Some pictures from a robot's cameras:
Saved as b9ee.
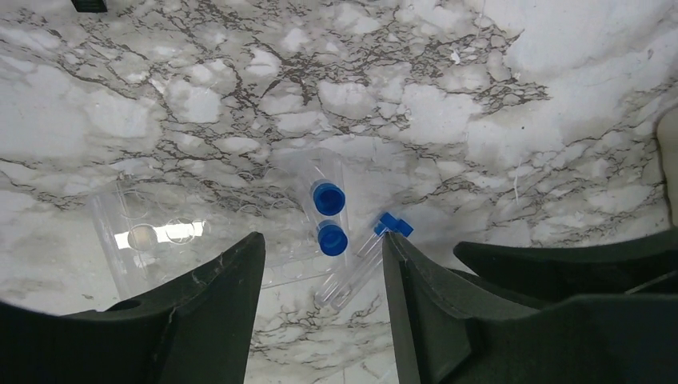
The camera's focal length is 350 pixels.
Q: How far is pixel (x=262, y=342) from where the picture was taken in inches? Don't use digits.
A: Ten inches.
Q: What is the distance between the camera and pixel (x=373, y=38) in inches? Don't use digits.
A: Nine inches.
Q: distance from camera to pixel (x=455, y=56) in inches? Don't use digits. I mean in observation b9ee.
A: Nine inches.
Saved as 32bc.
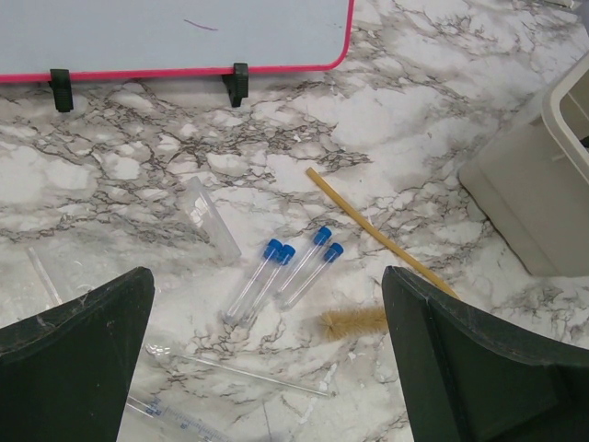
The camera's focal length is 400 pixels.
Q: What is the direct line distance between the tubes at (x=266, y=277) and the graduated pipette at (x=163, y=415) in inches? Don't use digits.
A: Five inches.
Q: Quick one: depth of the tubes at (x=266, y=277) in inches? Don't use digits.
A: Fourteen inches.
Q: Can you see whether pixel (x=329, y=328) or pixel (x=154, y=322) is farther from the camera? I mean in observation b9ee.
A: Pixel (x=329, y=328).
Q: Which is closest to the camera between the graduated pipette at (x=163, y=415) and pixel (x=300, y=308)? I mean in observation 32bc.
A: The graduated pipette at (x=163, y=415).
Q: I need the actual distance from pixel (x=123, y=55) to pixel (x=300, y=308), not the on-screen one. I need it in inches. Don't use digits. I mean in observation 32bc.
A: Ten inches.
